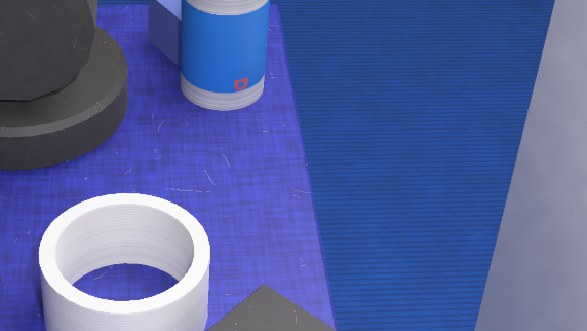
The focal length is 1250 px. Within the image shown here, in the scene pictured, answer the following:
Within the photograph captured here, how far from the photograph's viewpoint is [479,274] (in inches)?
66.51

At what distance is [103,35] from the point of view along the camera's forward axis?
0.85 meters

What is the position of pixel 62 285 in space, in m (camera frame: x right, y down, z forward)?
(-0.122, 0.063, 0.655)

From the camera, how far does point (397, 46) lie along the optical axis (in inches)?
82.15

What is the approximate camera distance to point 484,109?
1.97 meters

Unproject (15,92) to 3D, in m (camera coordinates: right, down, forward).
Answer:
(-0.171, -0.045, 0.764)

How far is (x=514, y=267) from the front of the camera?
1122 mm

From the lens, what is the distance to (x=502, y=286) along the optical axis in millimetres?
1160

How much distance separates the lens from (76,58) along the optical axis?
752 mm

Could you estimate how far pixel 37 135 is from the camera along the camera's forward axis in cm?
77.4

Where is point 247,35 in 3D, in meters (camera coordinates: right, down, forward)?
(-0.030, -0.086, 0.822)

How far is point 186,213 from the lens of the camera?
2.312ft
